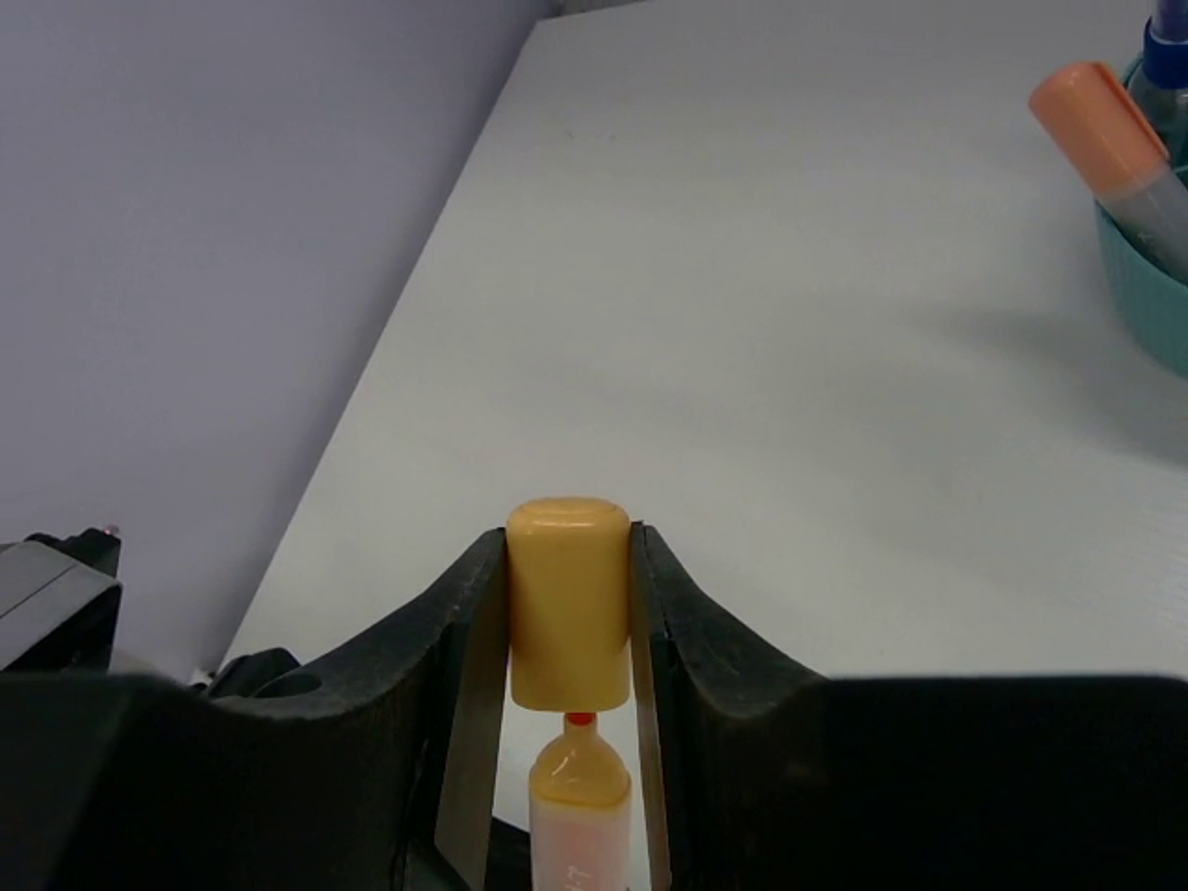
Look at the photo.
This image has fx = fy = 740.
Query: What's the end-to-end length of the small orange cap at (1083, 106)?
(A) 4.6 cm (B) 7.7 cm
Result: (A) 4.6 cm
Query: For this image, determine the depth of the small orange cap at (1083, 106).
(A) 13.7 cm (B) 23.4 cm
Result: (B) 23.4 cm
